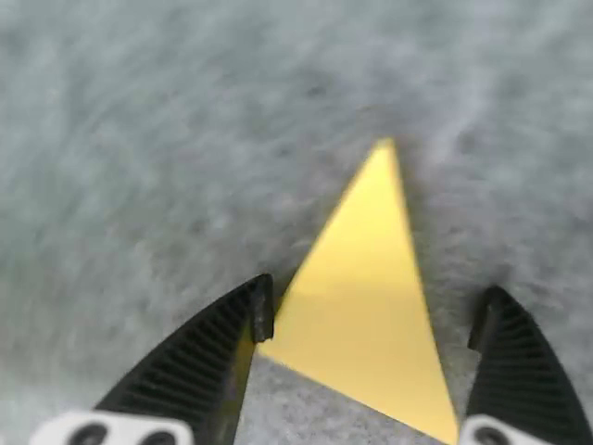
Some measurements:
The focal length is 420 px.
Could you estimate how far the yellow triangle at (366, 269) is from the camera? I need it in centimeters.
=> 10.9 cm
Give me the range from the camera to the point at (141, 247). I need it in centimeters.
=> 12.0 cm
How do the point at (256, 99) and the point at (184, 263) compare, which is closer to the camera?
=> the point at (256, 99)
Find the distance between the point at (570, 193) and the camera. I need it in centimeters.
=> 9.7 cm
Find the depth of the point at (210, 120). I need it in centimeters.
=> 10.2 cm
What distance separates the point at (512, 324) from the camera? I need it in centimeters.
=> 10.0 cm
What's the length of the vector from the yellow triangle at (366, 269) to the point at (512, 324)? I need it in centimeters.
=> 3.7 cm
